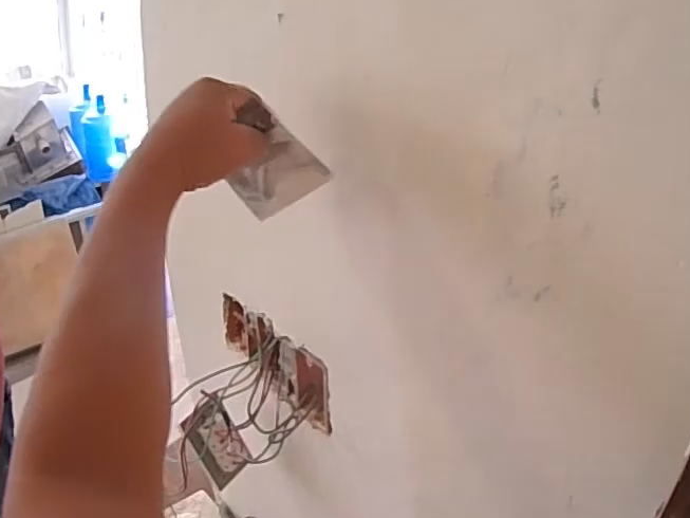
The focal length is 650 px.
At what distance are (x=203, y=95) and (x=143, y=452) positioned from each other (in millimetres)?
257

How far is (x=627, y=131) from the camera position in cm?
33.7

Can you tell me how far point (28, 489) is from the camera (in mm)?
310

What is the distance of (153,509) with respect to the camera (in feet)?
1.165

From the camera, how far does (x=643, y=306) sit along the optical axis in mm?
355

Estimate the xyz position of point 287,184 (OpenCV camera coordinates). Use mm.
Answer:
(-48, -61, 530)

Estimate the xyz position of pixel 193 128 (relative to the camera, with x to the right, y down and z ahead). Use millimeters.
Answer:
(-110, -93, 452)

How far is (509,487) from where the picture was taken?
52.1 centimetres

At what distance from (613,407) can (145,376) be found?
30.3 cm

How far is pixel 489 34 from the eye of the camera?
0.394 m

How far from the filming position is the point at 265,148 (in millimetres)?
503

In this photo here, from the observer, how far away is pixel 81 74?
327.5cm

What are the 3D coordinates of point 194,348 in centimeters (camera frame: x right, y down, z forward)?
(-23.8, 13.7, 99.3)

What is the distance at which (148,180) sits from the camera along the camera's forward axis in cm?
43.0
